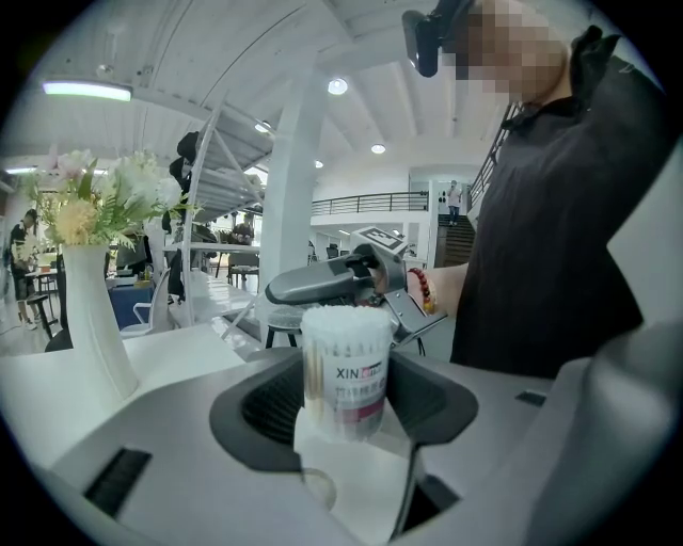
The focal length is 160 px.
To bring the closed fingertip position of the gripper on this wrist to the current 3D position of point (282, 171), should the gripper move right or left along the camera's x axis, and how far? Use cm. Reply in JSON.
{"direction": "left", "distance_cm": 37.4}

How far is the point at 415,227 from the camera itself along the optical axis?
17.911ft

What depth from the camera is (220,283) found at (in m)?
1.598

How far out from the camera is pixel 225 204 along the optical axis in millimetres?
1264

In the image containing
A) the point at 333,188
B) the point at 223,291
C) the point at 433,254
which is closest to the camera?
the point at 223,291

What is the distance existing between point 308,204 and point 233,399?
1.111 metres

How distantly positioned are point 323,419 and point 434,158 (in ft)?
23.176

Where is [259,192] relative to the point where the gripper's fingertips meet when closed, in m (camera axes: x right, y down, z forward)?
(-0.576, -0.620, 0.866)

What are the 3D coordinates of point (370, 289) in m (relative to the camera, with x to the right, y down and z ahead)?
(0.032, 0.017, 0.179)

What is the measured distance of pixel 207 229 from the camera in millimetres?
1402

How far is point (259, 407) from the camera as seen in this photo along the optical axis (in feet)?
0.166

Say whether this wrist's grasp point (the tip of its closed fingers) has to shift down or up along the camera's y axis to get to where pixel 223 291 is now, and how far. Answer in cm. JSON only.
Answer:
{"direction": "down", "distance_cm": 10.9}

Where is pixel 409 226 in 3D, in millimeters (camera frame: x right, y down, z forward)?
(2476, -1757, 5556)

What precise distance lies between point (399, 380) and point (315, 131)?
4.619 ft

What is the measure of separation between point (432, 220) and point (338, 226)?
5.048 m

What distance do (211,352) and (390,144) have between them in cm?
736.7

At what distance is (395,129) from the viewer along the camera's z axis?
4.115 metres

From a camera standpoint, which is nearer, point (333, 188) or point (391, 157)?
point (391, 157)

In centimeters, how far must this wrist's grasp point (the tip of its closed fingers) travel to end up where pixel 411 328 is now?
6.7

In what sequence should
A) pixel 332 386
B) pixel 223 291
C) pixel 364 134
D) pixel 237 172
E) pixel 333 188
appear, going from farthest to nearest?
pixel 333 188 > pixel 364 134 > pixel 223 291 > pixel 237 172 > pixel 332 386

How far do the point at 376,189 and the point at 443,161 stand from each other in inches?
107.18

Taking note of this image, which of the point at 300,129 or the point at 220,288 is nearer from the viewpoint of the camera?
the point at 300,129

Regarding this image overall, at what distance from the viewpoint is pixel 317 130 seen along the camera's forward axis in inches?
37.36

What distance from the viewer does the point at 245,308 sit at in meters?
0.985

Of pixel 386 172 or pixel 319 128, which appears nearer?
pixel 319 128

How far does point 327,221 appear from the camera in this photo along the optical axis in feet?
22.734

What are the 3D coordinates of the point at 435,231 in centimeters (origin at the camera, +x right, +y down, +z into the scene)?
(135.5, -61.1, 209.6)
